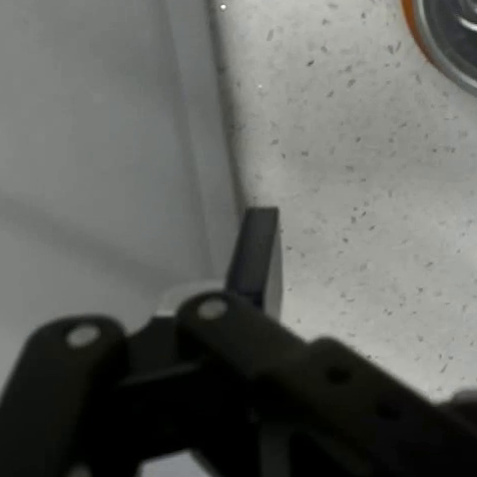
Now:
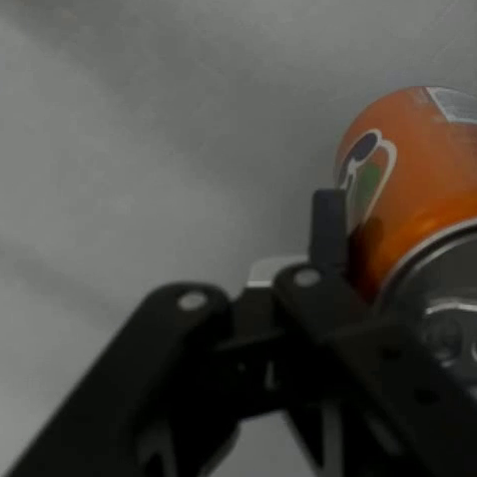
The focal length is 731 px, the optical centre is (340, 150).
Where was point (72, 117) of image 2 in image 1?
out of view
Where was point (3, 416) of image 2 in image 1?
out of view
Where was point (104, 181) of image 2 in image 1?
out of view
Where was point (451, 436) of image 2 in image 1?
on the gripper
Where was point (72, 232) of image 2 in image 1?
out of view
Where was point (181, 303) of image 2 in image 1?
on the gripper
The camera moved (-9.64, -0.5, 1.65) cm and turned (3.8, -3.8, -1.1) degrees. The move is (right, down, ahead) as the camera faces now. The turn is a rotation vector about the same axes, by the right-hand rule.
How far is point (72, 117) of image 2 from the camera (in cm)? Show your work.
In image 1: out of view, so can't triangulate
Depth by eye ~ 25.7 cm
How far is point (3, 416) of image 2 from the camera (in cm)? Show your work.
In image 1: out of view, so can't triangulate
Depth by eye ~ 30.6 cm
